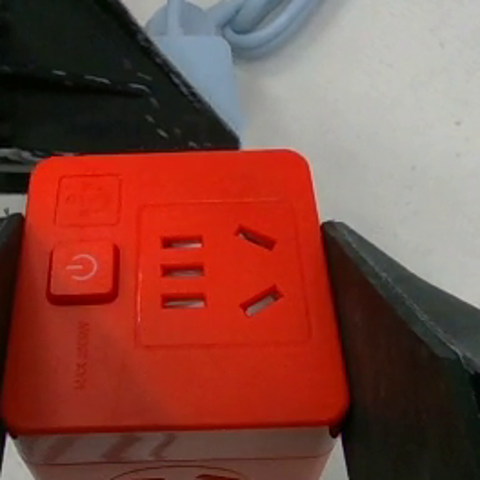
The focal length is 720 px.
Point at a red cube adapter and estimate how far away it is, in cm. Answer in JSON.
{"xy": [173, 386], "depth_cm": 11.4}
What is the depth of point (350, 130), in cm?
34.4
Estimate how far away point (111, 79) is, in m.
0.199
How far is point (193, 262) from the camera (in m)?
0.125
